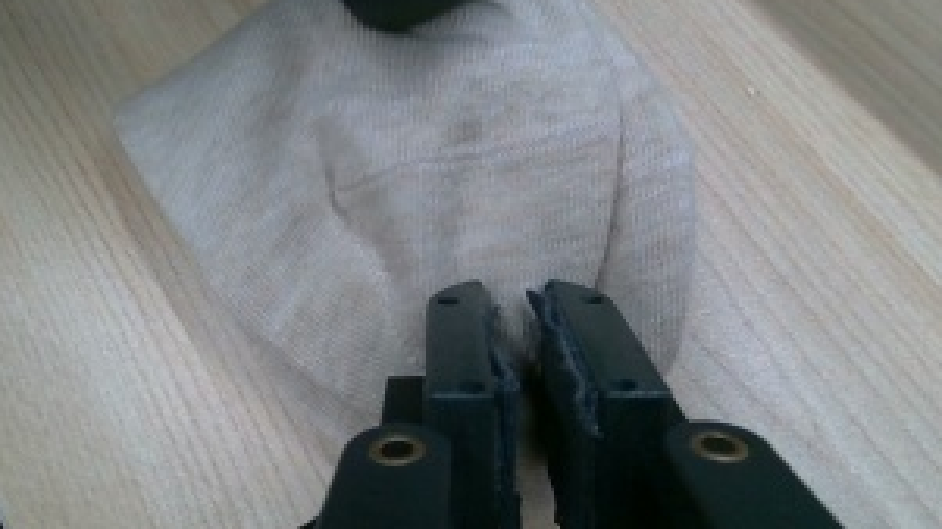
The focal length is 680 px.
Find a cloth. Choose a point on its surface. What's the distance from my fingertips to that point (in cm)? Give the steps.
Where the fingertips would meet: pixel (509, 330), depth: about 11.2 cm
Cloth: pixel (377, 167), depth: about 9.6 cm
Ahead = object depth - fingertip depth = 9.6 - 11.2 = -1.6 cm
Right of the fingertips: about -2.0 cm
Down from the fingertips: about -2.4 cm
Straight-line distance = sqrt(ahead^2 + right^2 + down^2) = sqrt((-1.6)^2 + (-2.0)^2 + (-2.4)^2) = 3.5 cm
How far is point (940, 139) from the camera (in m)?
0.134
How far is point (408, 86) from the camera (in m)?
0.101
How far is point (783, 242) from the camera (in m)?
0.127
